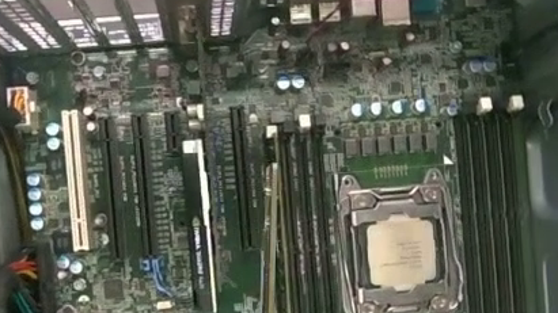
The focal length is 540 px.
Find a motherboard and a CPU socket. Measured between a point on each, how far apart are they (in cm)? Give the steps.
Motherboard: pixel (384, 128), depth: about 34.5 cm
CPU socket: pixel (399, 264), depth: about 34.0 cm
Offset in the image plane: about 8.8 cm
Depth offset = 34.5 - 34.0 = 0.5 cm
Distance = sqrt(offset in the image plane^2 + depth offset^2) = sqrt(8.8^2 + 0.5^2) = 8.8 cm
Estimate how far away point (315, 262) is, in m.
0.342
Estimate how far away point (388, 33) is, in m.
0.337
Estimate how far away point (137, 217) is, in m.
0.338
